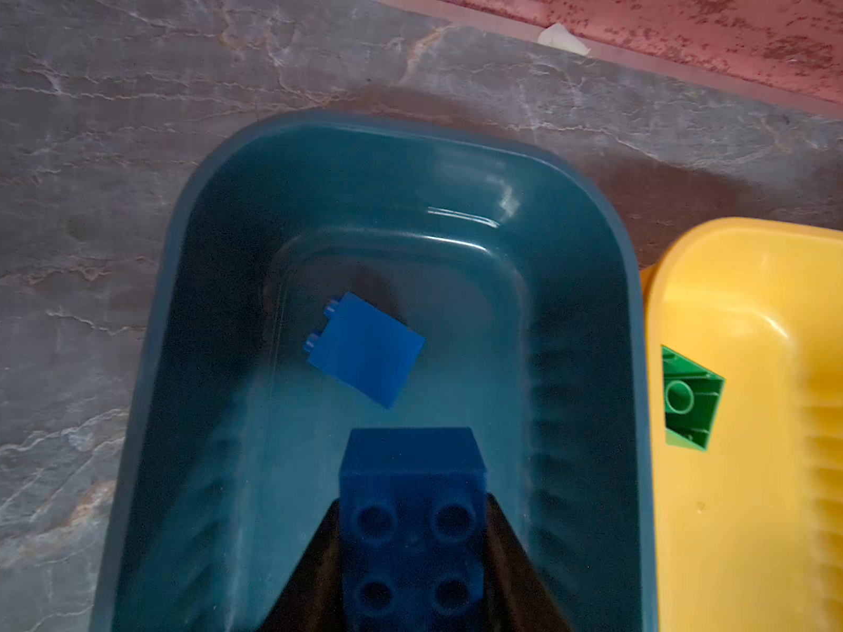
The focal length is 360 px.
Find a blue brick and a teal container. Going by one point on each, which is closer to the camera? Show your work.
Blue brick: at (413, 472), depth ≈ 7.5 cm
Teal container: at (459, 227), depth ≈ 18.1 cm
Depths: 7.5 < 18.1
Answer: blue brick
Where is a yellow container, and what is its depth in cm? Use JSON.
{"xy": [789, 512], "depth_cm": 19.5}
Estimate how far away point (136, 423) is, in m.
0.10
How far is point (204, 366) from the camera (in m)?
0.13
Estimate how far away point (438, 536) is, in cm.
7.4
